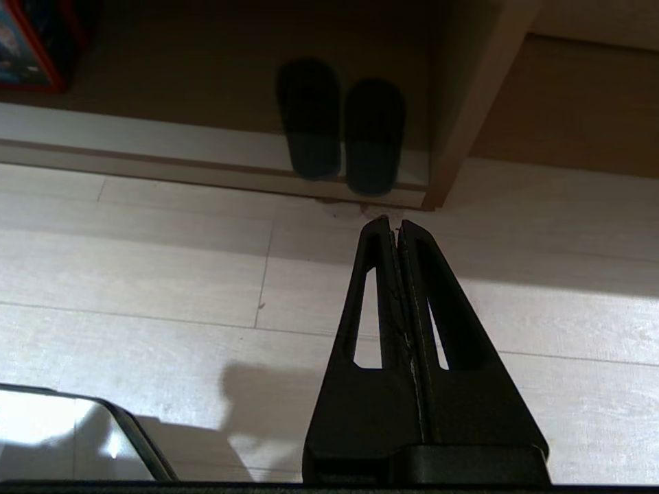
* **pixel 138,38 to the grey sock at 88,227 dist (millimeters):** can't see any grey sock
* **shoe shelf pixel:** 194,148
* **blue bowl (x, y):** not in frame
